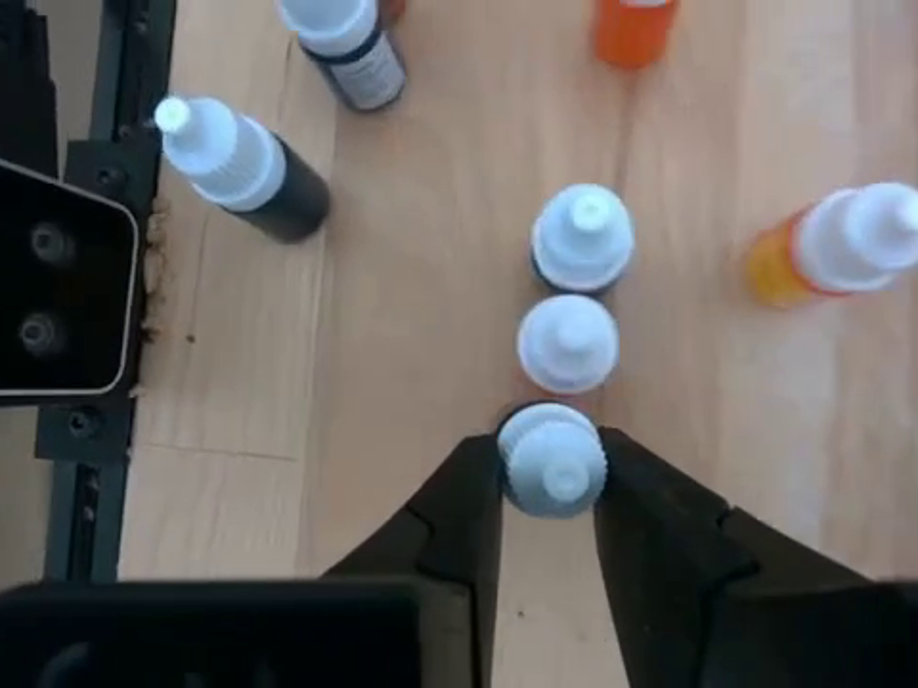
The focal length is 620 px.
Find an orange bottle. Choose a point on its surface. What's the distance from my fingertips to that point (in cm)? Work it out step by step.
Where the fingertips would meet: pixel (544, 453), depth ≈ 10.9 cm
Orange bottle: pixel (620, 41), depth ≈ 13.2 cm
Ahead = object depth − fingertip depth = 13.2 − 10.9 = 2.3 cm
Right of the fingertips ≈ 1.9 cm
Down from the fingertips ≈ -8.4 cm
Total distance = √(ahead² + right² + down²) = √(2.3² + 1.9² + (-8.4)²) = 8.9 cm
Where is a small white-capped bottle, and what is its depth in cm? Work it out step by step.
Location: (582, 228)
Edges: (532, 238), (632, 238)
Size in pixels = 632 − 532 = 100 px
True size ≈ 1.6 cm
Distance from the camera = focal length × true size / size in pixels = 620 × 1.6 / 100 = 9.9 cm
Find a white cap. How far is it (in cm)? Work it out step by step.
Location: (568, 327)
Edges: (517, 344), (616, 344)
Size in pixels = 616 − 517 = 99 px
True size ≈ 1.6 cm
Distance from the camera = focal length × true size / size in pixels = 620 × 1.6 / 99 = 10.0 cm
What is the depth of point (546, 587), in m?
0.138
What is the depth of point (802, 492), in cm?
13.4
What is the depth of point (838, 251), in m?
0.101
